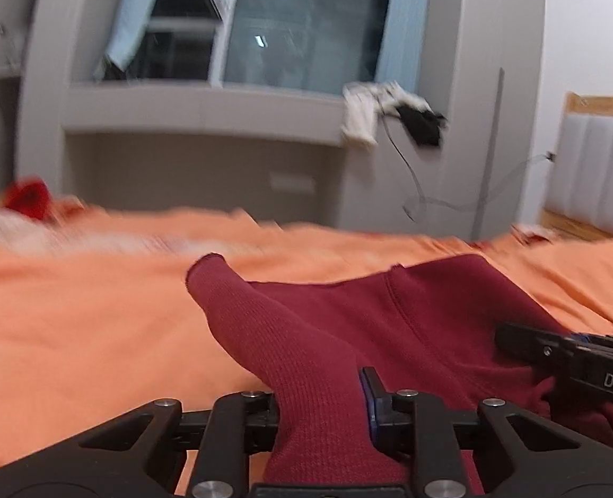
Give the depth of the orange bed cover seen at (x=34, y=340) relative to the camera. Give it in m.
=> ~0.31 m.
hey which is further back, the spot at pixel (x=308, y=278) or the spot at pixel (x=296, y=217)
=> The spot at pixel (x=296, y=217).
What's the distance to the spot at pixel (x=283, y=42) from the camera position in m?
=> ~2.24 m.
